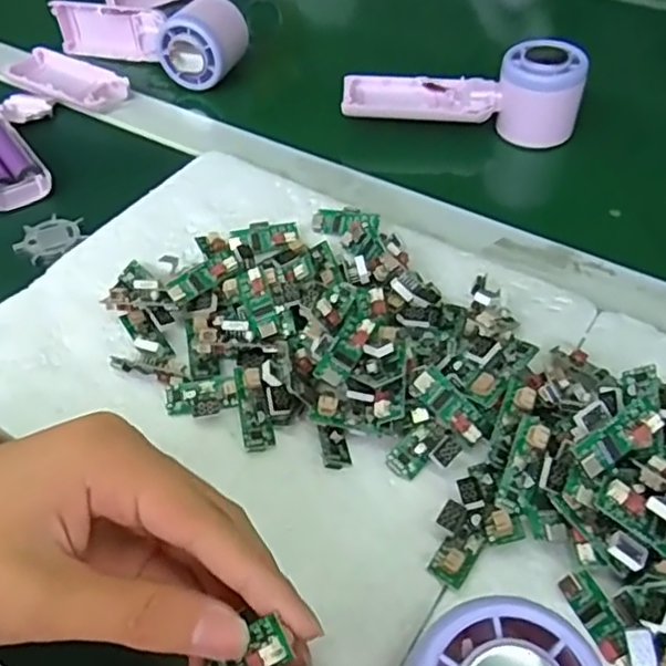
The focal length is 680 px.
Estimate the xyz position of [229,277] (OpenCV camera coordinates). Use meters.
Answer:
(-0.052, -0.028, 0.346)

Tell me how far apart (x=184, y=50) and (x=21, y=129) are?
14.7cm

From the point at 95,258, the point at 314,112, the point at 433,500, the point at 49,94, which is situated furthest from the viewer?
the point at 314,112

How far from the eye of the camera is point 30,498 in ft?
0.676

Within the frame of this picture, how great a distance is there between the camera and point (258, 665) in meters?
0.204

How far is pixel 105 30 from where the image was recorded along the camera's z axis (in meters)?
0.562

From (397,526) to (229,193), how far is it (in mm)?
239

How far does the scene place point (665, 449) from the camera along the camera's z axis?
0.881 ft

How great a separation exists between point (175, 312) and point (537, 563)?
205 mm

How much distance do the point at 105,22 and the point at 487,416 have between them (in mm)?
461

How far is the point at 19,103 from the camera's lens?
0.509 meters

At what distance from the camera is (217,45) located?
1.696ft

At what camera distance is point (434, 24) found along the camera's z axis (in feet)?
2.848

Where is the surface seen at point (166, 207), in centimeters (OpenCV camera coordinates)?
(-10.3, -7.8, 42.3)

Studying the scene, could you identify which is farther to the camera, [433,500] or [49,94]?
[49,94]

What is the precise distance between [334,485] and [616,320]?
17.3 centimetres

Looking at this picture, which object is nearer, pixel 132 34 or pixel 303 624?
pixel 303 624

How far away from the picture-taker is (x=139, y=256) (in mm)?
388

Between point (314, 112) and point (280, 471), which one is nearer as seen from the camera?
point (280, 471)

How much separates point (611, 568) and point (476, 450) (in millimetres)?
69

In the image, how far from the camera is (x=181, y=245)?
1.298 ft

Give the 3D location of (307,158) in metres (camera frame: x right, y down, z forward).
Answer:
(-0.018, -0.120, 0.469)

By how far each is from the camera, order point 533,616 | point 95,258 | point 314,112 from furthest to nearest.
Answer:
1. point 314,112
2. point 95,258
3. point 533,616
